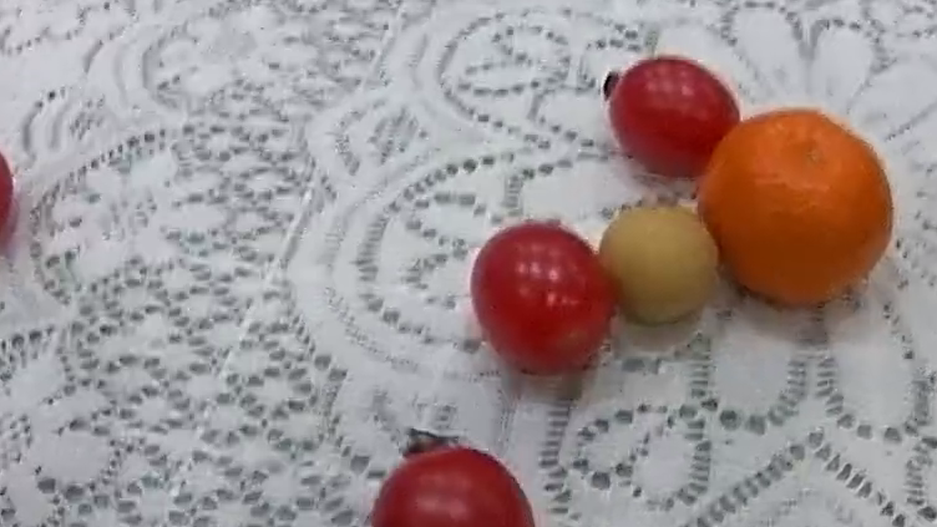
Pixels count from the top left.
Suppose a toss meant for the orange located at x=793, y=196 hit the red tomato located at x=543, y=297 instead. Did it go wide to the left or right of the target, as seen by the camera? Answer: Left
If the orange located at x=793, y=196 is the target, which direction of camera turn would worsen the aim, left or right? Answer: Left
